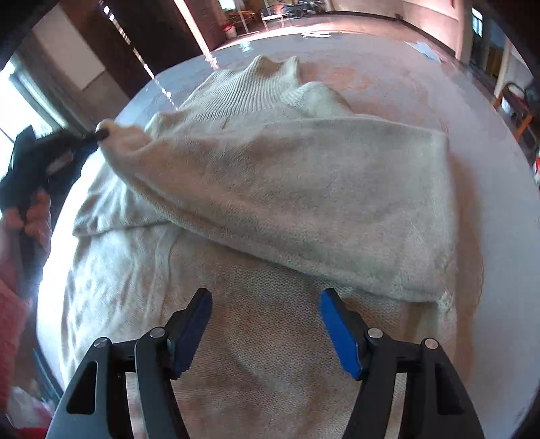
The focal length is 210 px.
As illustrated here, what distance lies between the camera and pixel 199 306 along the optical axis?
9.8 cm

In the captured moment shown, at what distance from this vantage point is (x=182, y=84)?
434mm

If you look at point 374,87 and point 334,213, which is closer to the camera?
point 334,213

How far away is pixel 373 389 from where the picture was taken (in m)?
0.04

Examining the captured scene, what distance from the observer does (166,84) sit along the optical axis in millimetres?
479

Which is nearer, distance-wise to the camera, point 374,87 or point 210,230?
point 210,230

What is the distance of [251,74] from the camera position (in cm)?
27.0

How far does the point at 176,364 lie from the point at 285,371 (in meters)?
0.09

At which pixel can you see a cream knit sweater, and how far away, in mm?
(287, 188), 162 mm

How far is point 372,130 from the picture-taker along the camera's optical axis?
168 millimetres

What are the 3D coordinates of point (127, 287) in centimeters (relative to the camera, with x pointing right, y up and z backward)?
(-15.9, -6.3, -19.5)

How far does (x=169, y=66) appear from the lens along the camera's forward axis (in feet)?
7.72

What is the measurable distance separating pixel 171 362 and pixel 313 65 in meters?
0.48

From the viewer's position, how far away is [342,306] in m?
0.10

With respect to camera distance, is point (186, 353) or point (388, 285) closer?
point (186, 353)

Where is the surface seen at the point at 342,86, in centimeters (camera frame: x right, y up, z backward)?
(12.2, 23.6, -26.1)

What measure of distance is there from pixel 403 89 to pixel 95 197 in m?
0.57

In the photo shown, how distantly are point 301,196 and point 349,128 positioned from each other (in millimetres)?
92
